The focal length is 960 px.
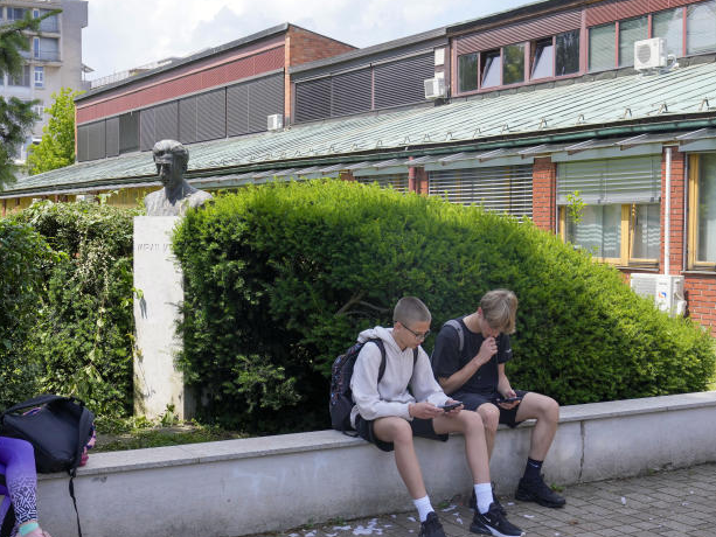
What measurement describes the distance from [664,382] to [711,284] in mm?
8411

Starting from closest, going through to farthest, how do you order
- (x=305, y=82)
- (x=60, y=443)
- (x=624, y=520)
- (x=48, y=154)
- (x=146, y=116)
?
1. (x=60, y=443)
2. (x=624, y=520)
3. (x=305, y=82)
4. (x=146, y=116)
5. (x=48, y=154)

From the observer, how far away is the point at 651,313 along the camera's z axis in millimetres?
7515

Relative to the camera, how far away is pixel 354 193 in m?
7.26

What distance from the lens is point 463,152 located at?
18658mm

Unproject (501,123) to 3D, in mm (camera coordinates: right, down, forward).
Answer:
(2824, -2861, 18938)

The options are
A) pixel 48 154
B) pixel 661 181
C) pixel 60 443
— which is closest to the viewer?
pixel 60 443

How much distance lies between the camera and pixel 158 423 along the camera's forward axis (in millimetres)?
7800

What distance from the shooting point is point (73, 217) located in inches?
336

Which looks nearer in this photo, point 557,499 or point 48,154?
point 557,499

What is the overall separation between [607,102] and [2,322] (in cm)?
1339

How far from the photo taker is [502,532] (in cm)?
526

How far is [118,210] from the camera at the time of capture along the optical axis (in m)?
8.63

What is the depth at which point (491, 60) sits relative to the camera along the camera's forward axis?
24.5 metres

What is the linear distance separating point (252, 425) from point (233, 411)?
230 mm

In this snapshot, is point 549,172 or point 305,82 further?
point 305,82

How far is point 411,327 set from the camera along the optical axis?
5.42 m

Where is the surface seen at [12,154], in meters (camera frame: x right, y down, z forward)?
(-1.80, -0.59, 4.93)

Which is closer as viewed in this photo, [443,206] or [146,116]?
[443,206]

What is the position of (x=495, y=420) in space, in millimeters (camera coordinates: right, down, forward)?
(821, 909, 5708)

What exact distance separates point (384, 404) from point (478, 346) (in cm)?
85

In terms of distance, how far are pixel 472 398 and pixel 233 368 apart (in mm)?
2000

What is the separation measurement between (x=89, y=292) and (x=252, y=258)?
2.13 metres
